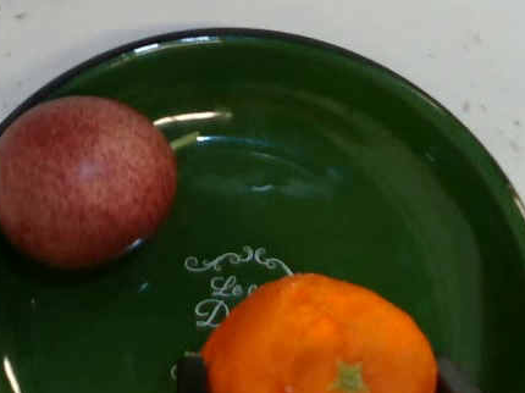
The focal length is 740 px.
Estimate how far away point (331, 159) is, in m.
0.312
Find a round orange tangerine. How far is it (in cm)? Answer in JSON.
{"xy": [319, 386], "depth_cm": 15.8}
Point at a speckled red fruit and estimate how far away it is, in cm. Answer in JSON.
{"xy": [81, 178], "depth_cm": 24.3}
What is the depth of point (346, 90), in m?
0.304
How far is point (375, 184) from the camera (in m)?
0.309
